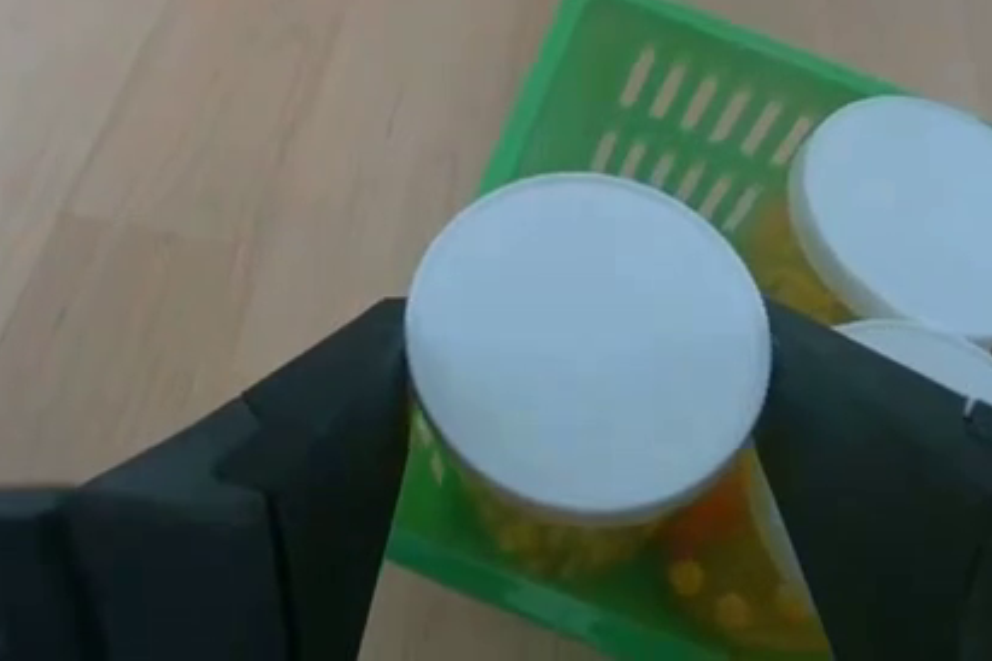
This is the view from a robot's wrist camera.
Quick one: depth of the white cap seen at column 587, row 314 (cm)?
9.7 centimeters
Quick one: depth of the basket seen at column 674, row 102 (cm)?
16.5 centimeters
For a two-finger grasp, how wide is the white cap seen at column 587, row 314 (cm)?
4.4 centimeters
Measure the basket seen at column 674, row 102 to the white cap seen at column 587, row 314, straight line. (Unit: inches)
3.2 inches
